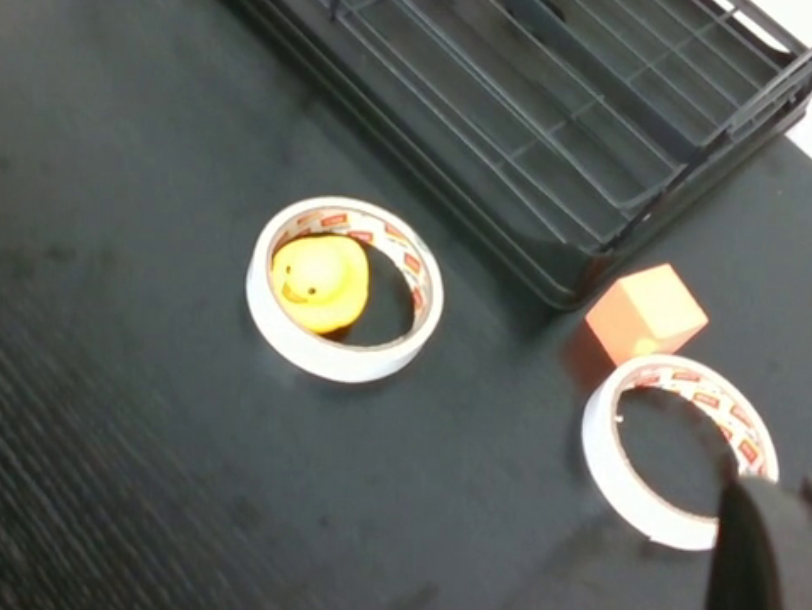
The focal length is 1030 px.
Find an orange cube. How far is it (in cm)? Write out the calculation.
Position in the image: (648, 313)
Endpoints: (602, 345), (686, 289)
Size in the image = sqrt((686 - 602)^2 + (345 - 289)^2) = 101 px
Real size: about 5.1 cm
Distance = focal length * real size / size in the image = 1030 * 5.1 / 101 = 52.0 cm
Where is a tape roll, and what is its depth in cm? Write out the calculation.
Position in the image: (369, 223)
Endpoints: (254, 245), (432, 334)
Size in the image = sqrt((432 - 254)^2 + (334 - 245)^2) = 199 px
Real size: about 9.2 cm
Distance = focal length * real size / size in the image = 1030 * 9.2 / 199 = 47.6 cm
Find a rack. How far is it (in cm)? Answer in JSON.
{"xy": [558, 79], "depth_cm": 61.5}
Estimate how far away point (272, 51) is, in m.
0.568
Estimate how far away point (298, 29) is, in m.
0.572
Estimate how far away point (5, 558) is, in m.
0.385
